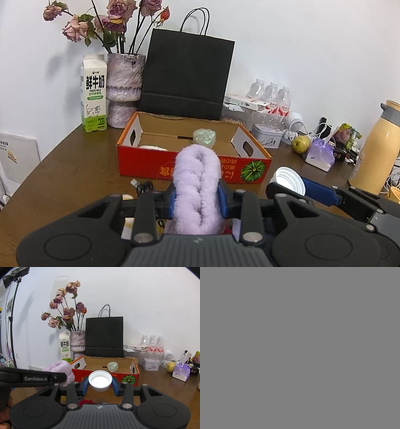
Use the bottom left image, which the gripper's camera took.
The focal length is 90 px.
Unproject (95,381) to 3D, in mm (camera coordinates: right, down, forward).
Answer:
(-7, 38, 141)

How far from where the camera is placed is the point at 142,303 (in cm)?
54.7

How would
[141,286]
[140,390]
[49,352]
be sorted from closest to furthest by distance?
1. [140,390]
2. [141,286]
3. [49,352]

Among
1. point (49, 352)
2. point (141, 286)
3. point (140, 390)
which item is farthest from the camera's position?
point (49, 352)

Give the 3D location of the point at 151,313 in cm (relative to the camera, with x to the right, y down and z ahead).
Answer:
(37.5, -32.3, 54.8)

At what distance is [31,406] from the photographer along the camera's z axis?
44 millimetres

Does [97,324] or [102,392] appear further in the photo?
[97,324]

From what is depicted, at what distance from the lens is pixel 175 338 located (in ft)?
1.75

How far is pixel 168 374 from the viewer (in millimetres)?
440

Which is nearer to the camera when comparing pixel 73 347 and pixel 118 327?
pixel 118 327

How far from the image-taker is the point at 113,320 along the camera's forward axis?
0.53 m

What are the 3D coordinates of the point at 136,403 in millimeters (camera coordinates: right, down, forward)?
(117, 150, 255)

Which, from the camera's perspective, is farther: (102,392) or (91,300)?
(91,300)

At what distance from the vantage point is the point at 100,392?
335 mm

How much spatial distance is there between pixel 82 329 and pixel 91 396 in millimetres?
555

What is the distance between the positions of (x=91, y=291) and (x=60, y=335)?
43.0 centimetres

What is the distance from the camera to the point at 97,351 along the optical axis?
60.9 centimetres

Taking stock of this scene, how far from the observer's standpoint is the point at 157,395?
68 mm

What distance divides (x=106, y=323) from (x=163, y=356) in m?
0.46

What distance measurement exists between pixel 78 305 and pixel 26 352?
1.06 m

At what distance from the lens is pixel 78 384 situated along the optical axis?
10.4cm

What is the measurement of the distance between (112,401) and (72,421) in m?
0.28

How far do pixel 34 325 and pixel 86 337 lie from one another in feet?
2.53
